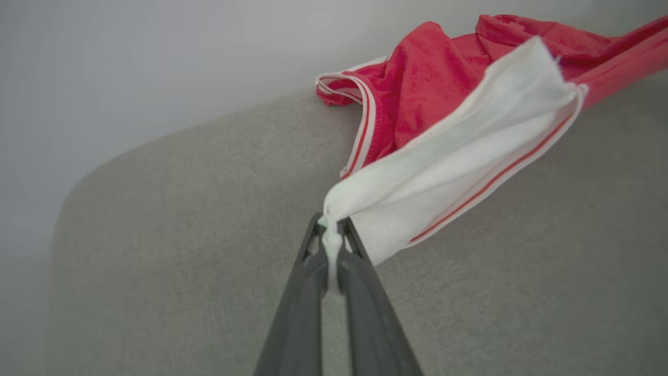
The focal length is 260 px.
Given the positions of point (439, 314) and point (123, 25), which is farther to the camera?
point (123, 25)

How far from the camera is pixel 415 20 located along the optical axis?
398 millimetres

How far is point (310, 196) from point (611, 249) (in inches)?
10.52

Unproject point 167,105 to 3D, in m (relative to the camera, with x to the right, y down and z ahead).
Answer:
(-0.276, -0.121, 0.423)

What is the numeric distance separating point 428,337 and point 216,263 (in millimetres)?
195

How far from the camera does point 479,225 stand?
0.739 ft

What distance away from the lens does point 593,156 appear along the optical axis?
0.789ft

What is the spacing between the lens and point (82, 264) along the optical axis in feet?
0.89

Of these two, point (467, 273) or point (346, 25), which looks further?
point (346, 25)

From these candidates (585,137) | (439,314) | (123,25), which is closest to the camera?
(439,314)

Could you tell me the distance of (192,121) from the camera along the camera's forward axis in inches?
17.90

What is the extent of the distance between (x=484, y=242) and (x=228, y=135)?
313mm

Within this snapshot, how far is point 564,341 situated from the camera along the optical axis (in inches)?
7.04

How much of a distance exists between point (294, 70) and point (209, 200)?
0.25 m

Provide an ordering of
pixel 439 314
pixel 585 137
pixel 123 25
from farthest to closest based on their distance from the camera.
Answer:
1. pixel 123 25
2. pixel 585 137
3. pixel 439 314

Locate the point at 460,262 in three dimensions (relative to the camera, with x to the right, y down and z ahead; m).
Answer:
(0.107, 0.072, 0.213)

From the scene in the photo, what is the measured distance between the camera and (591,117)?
0.861ft

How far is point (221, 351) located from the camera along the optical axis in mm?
205

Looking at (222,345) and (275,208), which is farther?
(275,208)

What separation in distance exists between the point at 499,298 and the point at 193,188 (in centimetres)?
32.1

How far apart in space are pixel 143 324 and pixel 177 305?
0.04m

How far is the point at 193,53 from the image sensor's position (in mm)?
371

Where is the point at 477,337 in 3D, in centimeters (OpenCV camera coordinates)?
(10.9, 12.0, 18.7)
